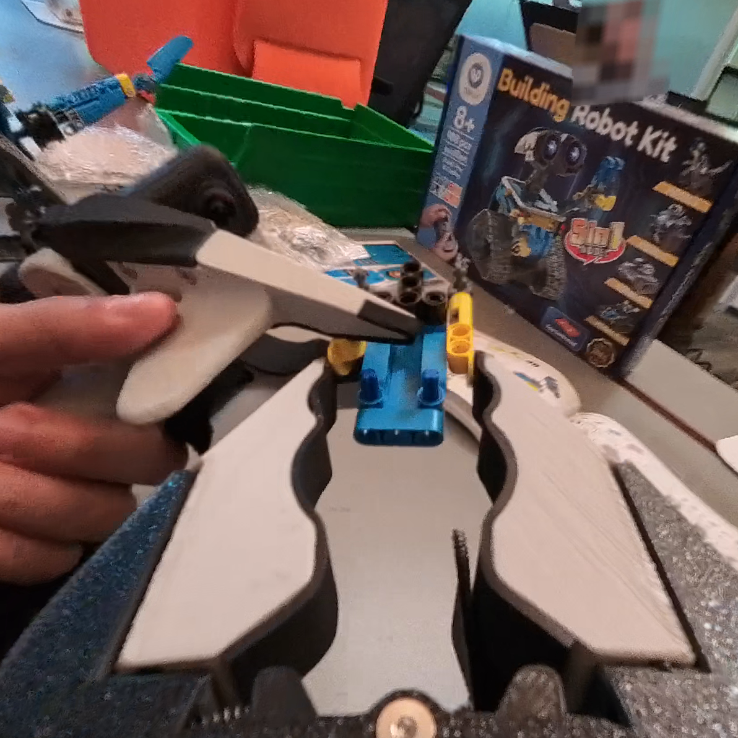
Q1. Which is farther out, the black connectors near (415, 283) or the green bin near (306, 158)? Reply in plain English.
A1. The green bin.

Q2. Find the depth of the blue block near (399, 405). Reply in plain English.
A2. 12.9 cm.

Q3. If I drew a straight line from the kit box near (589, 228) to the black connectors near (415, 283), how long would it be? Reply in plain English.
A3. approx 39.4 cm

Q4. In this picture, how far from the camera is the grey table near (396, 556)? Reply in plain English.
A4. Approximately 25.7 cm.

Q5. How far is the point at (571, 205) from where the picture was taken? Reply in plain English.
A5. Maybe 48.2 cm.

